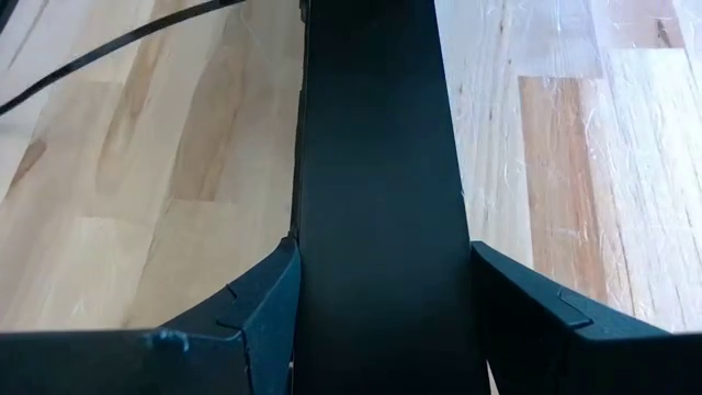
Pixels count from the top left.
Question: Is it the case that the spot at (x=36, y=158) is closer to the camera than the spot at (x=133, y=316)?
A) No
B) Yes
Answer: A

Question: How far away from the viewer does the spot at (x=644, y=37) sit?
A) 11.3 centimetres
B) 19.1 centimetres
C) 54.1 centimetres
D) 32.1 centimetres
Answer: B

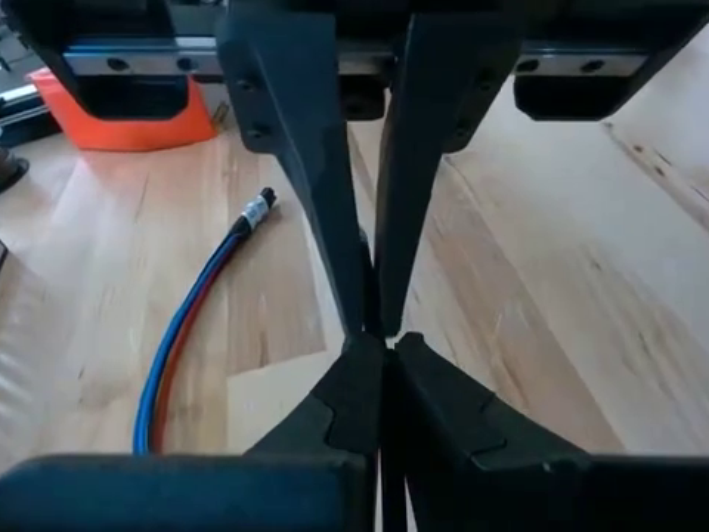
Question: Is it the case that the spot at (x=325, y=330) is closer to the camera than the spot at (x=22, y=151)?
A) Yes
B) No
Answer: A

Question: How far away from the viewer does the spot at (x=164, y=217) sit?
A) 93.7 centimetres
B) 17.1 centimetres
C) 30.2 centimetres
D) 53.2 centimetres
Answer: C

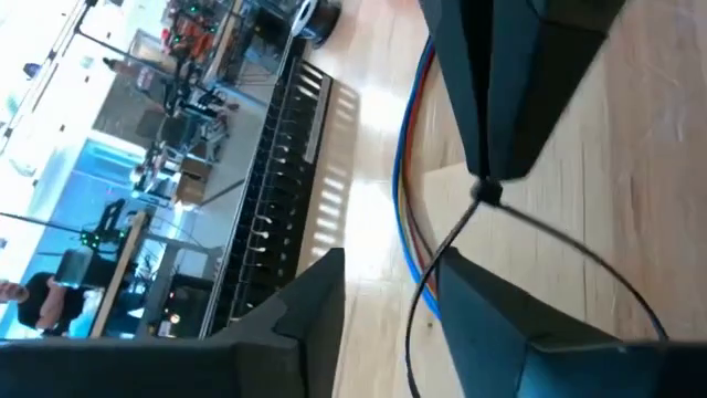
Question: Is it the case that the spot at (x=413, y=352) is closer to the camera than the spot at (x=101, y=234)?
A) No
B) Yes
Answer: B

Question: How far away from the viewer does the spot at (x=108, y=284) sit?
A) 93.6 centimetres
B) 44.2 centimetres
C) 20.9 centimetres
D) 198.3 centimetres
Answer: D

